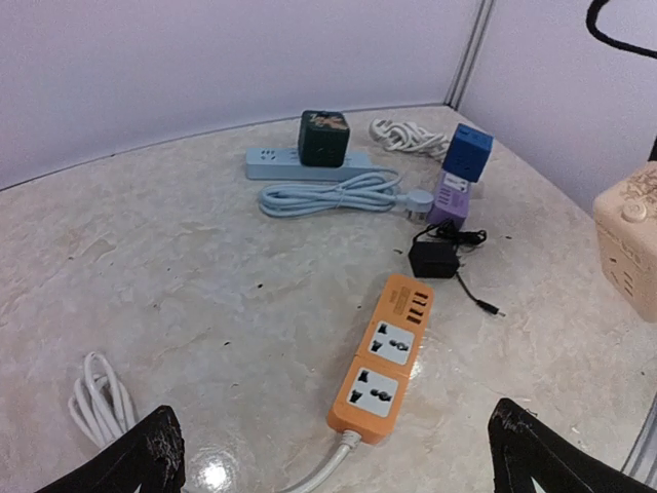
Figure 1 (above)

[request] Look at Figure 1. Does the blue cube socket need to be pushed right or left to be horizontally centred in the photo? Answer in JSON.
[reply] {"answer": "left"}
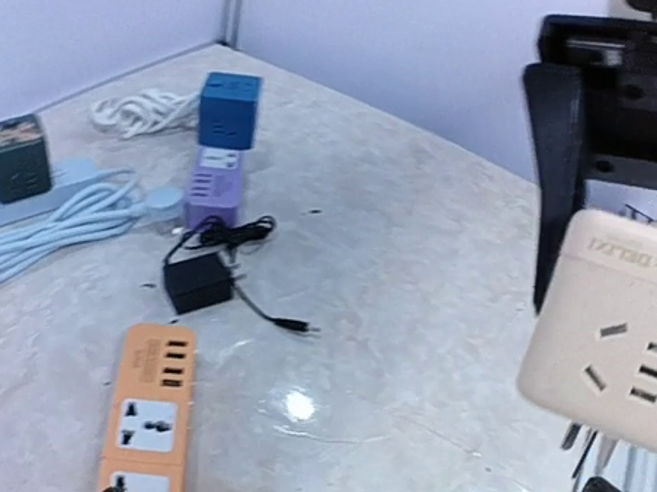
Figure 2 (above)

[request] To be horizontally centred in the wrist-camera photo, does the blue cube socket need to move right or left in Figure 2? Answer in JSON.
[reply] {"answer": "right"}
